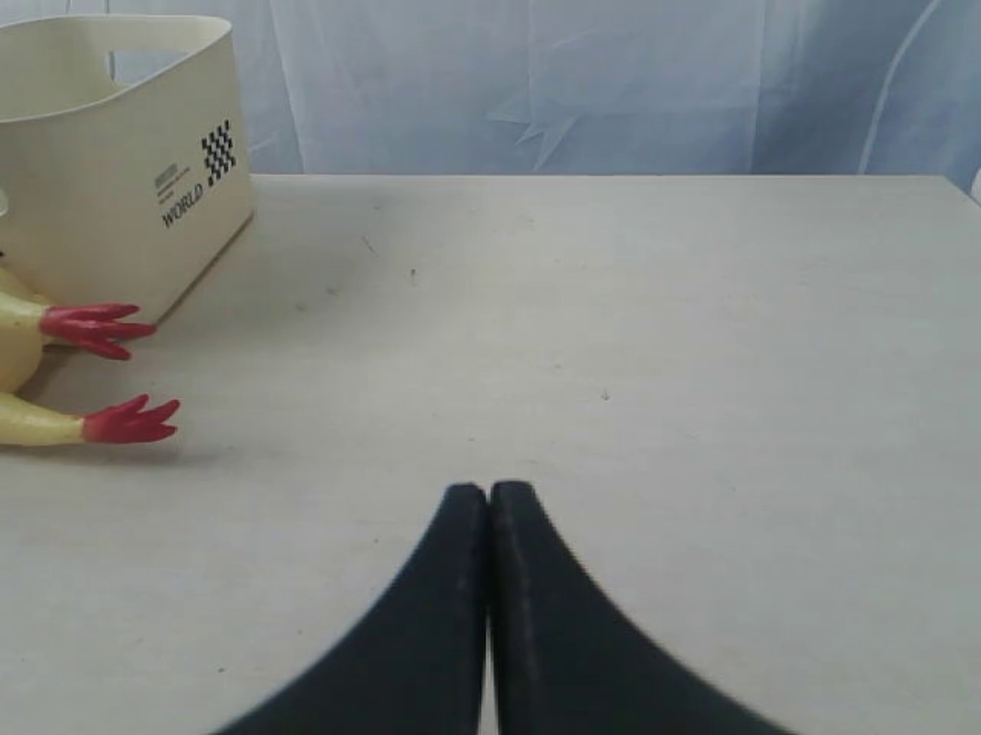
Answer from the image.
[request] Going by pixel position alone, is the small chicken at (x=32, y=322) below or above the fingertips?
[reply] above
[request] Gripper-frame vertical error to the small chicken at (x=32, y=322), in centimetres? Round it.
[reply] down by 5
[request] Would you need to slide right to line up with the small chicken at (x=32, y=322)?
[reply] nope
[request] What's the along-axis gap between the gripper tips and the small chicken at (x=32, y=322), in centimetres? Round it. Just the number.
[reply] 24
